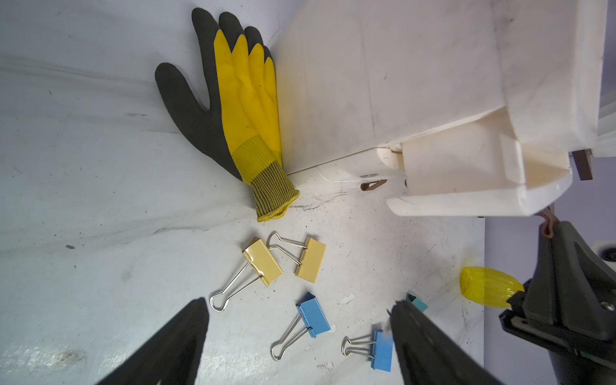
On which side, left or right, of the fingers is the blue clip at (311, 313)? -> right
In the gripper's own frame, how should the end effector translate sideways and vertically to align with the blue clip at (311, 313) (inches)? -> right: 0.4 / down: 7.2
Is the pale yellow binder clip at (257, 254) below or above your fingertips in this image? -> Above.
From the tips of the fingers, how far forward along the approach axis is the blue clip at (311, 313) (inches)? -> 5.0
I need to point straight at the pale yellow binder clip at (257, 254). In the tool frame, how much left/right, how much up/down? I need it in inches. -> left: 2.1 / down: 3.5
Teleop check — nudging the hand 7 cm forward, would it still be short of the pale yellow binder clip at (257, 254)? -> Yep.
